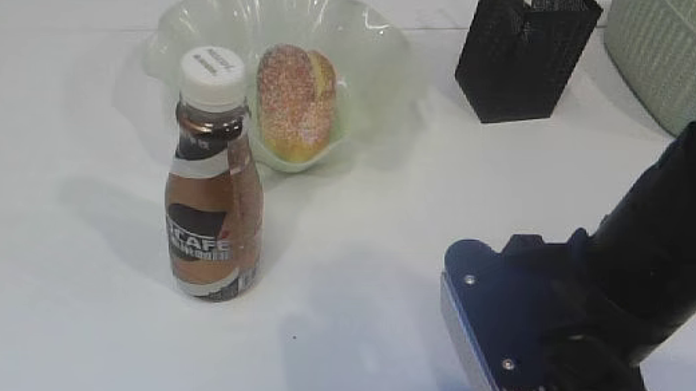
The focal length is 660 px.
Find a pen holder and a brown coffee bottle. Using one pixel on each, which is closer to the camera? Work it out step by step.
Pen holder: pixel (521, 51), depth ≈ 53.7 cm
Brown coffee bottle: pixel (214, 206), depth ≈ 36.4 cm
Comparison: 36.4 < 53.7
Closer: brown coffee bottle
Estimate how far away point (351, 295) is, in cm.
45.4
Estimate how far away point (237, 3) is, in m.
0.566
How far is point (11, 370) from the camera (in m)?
0.386
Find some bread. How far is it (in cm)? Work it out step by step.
Location: (295, 78)
Edges: (296, 47), (296, 161)
Apparent span = 161 - 47 = 114 px
Actual span ≈ 9.0 cm
Depth = focal length * actual span / apparent span = 660 * 9.0 / 114 = 52.1 cm
